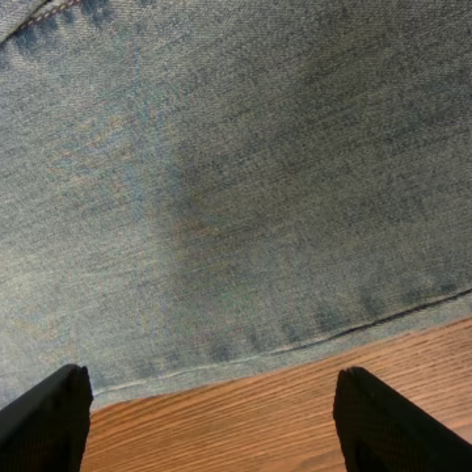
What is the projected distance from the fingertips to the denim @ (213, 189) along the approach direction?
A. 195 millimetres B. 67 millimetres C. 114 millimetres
B
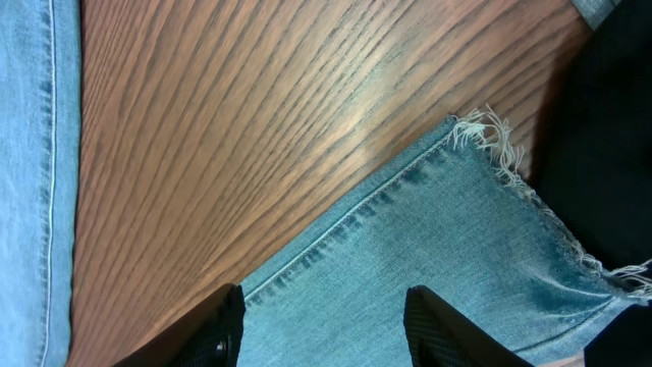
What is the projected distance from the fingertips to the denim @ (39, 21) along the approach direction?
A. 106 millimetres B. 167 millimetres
B
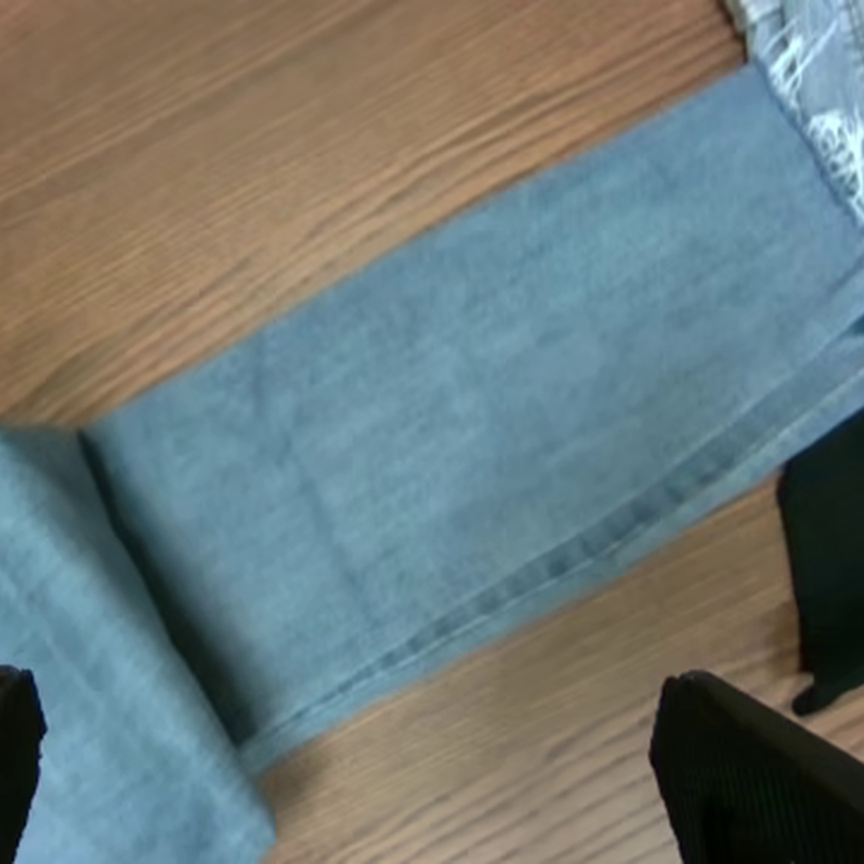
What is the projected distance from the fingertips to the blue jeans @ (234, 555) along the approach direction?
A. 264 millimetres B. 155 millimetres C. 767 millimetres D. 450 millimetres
A
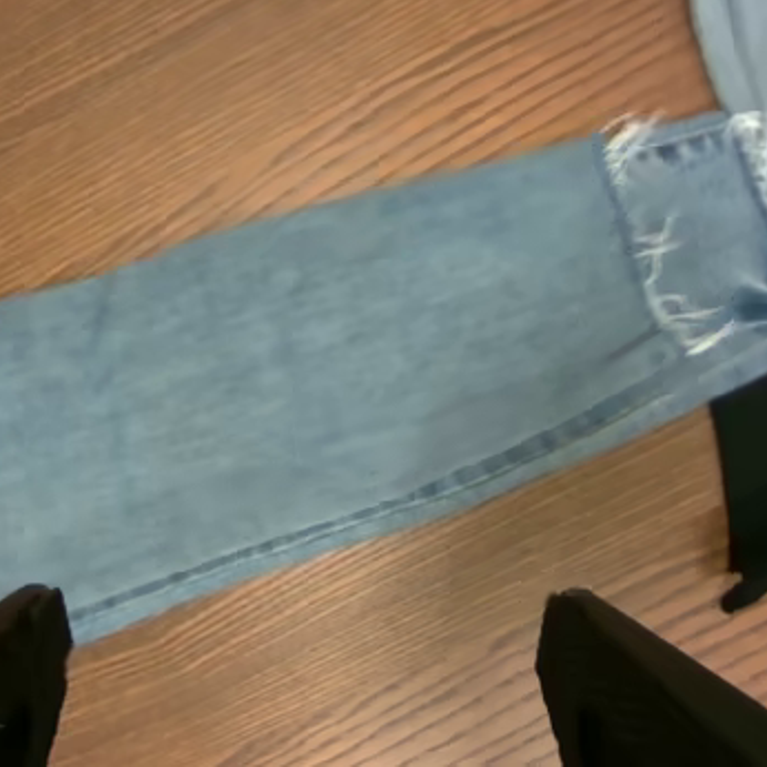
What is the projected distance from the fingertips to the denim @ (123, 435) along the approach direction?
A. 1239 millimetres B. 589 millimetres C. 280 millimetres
C
